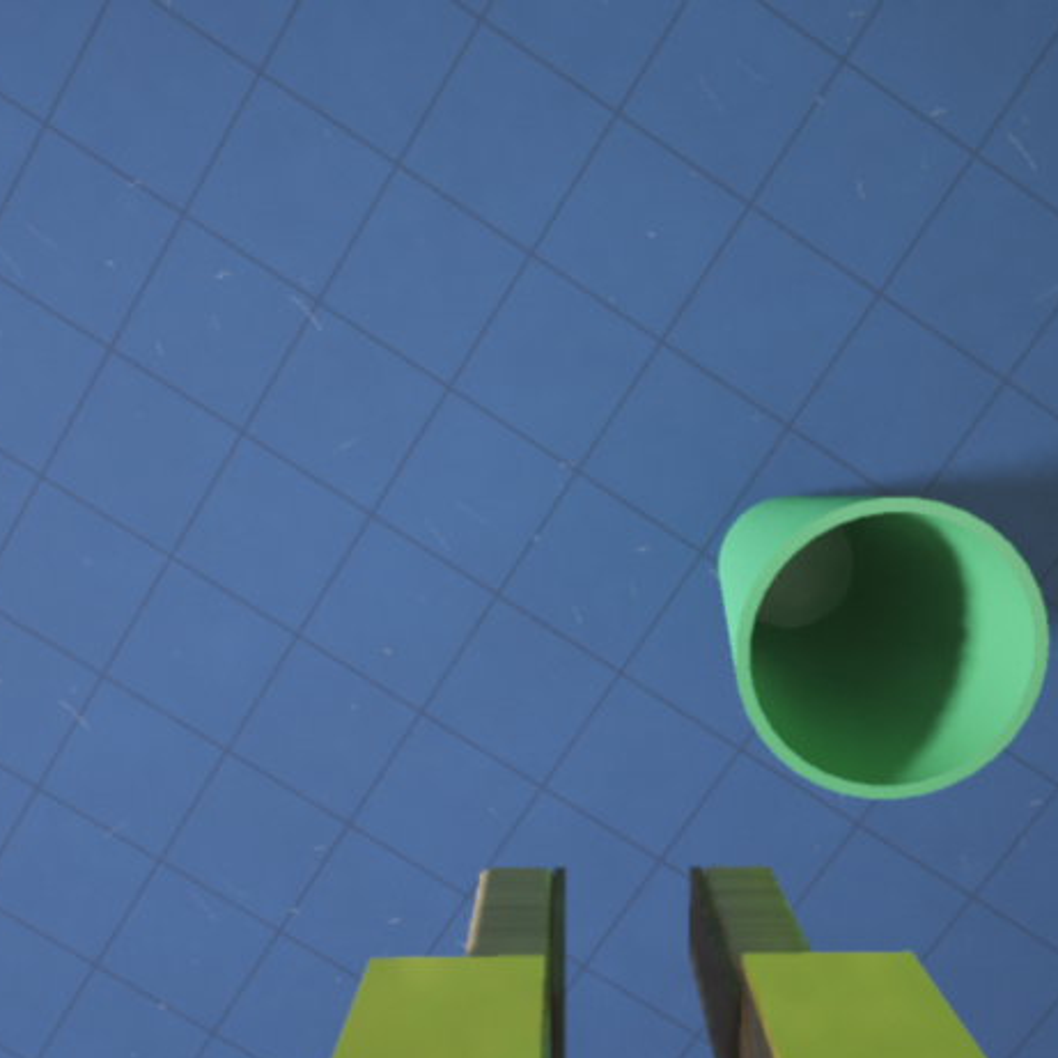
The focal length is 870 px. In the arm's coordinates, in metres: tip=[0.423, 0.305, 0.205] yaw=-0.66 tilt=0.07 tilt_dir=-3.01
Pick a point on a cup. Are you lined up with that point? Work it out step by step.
Cup: pixel (882, 639)
Where the gripper would land: (616, 633)
Offset right in the image ≈ 0.079 m
Offset up in the image ≈ 0.011 m
Image right, in the arm's axes = (cos(yaw), sin(yaw)) = (cos(-0.66), sin(-0.66)) = (0.790, -0.613)
Image up, in the arm's axes = (-sin(yaw), cos(yaw)) = (0.613, 0.790)
Move = offset right · image right + offset up · image up = 0.079 · (0.790, -0.613) + 0.011 · (0.613, 0.790) = (0.069, -0.040) m
Target = tip + move = (0.423, 0.305) + (0.069, -0.040) = (0.492, 0.265) m
Length of the move = √(0.069² + (-0.040)²) = 0.080 m
Lined up (within 0.02 m)? 0.080 ≥ 0.02, so no
